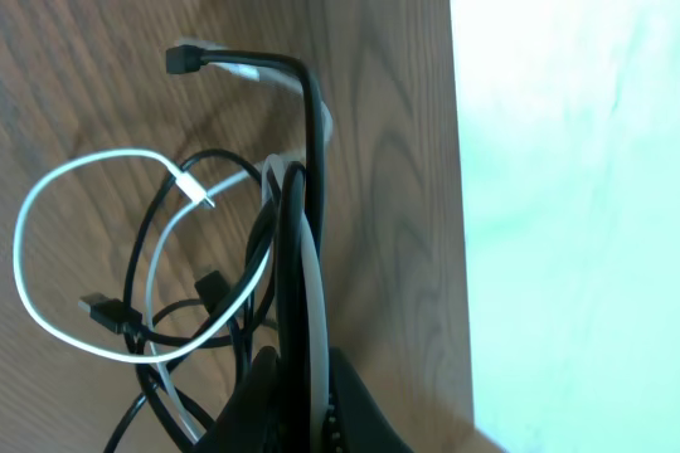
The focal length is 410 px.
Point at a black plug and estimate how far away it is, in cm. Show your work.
Position in the image: (183, 57)
Opposite edges: (165, 59), (200, 59)
Apparent size = 200 - 165 = 35 px
Real size ≈ 2.0 cm
Depth = focal length * real size / apparent size = 410 * 2.0 / 35 = 23.4 cm
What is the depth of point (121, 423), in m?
0.310
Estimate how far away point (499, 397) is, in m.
0.733
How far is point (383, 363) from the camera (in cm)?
53.2
